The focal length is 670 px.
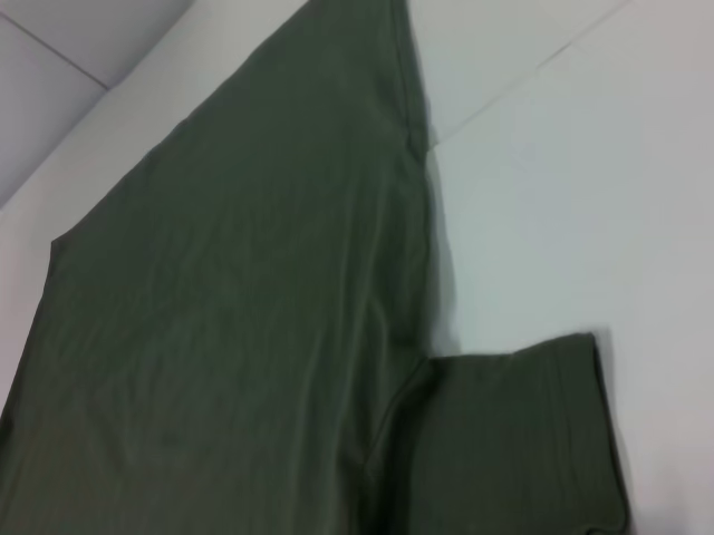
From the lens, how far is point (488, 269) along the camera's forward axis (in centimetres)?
31.8

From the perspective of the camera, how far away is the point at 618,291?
0.267 meters

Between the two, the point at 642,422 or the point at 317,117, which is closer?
the point at 642,422

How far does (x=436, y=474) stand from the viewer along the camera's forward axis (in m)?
0.287

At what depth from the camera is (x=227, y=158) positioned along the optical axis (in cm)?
58.7

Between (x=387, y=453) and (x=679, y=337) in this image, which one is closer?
(x=679, y=337)

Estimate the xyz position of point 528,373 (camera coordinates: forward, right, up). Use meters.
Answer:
(0.279, 0.068, -0.042)

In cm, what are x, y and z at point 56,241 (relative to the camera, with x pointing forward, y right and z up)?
(83.0, -37.3, 3.6)

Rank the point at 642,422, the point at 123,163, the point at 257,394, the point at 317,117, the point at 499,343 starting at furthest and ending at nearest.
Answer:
the point at 123,163 > the point at 317,117 > the point at 257,394 > the point at 499,343 > the point at 642,422

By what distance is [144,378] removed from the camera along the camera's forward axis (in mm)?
505

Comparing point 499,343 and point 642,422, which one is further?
point 499,343

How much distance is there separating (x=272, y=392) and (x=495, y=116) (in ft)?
0.648

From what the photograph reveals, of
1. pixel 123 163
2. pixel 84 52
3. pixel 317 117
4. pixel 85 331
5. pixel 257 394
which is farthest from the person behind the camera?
pixel 84 52

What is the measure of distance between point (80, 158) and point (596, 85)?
0.792 metres

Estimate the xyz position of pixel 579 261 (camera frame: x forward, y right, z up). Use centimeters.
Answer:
(28.6, 9.1, 0.4)

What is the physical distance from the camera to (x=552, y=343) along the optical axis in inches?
10.92

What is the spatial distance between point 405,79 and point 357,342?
0.190 metres

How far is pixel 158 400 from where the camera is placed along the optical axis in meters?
0.474

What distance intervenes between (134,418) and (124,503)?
65mm

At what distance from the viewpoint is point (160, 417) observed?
46.2cm

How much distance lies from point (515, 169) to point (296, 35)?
33.8cm

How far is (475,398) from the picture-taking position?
0.290 metres

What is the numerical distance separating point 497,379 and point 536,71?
0.172 metres
